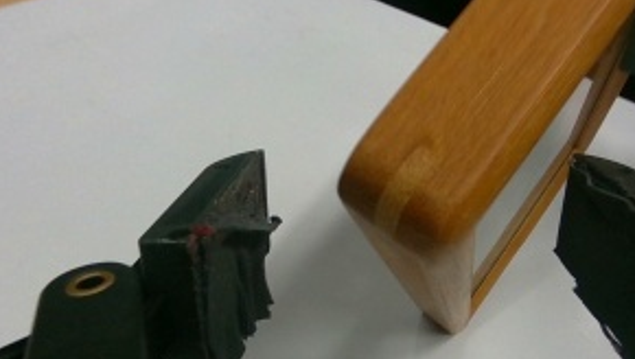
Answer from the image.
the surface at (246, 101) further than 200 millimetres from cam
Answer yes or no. yes
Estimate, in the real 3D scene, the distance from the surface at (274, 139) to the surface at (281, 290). My estimate is 108 millimetres.
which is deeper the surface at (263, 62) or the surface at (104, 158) The surface at (263, 62), by depth.
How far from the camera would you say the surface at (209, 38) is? Looks like 374 millimetres.
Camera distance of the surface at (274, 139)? Roughly 298 millimetres.
